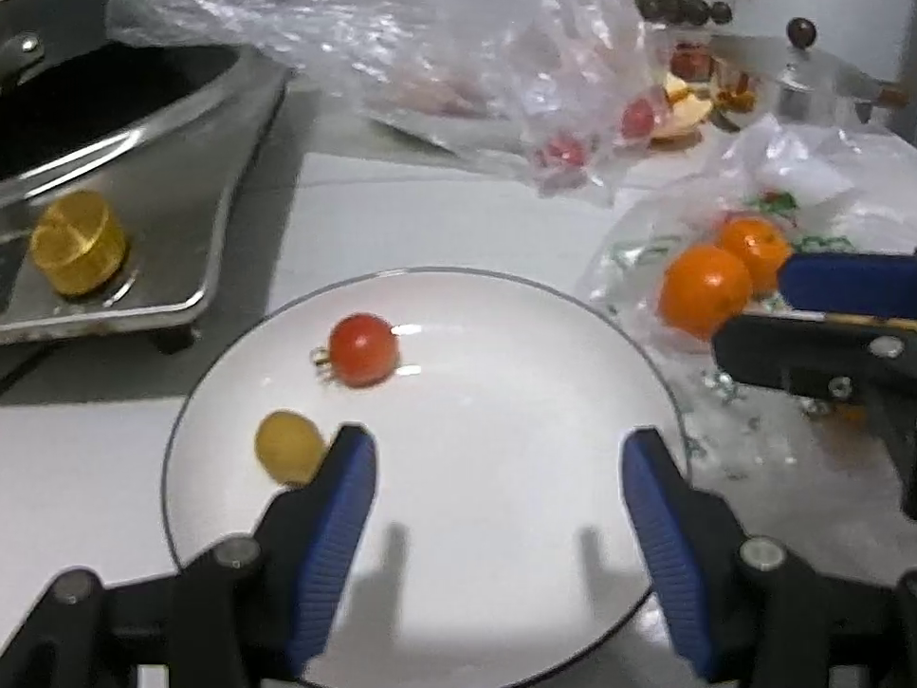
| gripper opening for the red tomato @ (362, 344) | 2.8 centimetres |
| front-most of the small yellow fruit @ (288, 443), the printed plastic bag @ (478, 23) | the small yellow fruit |
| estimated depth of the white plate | 17.4 centimetres |
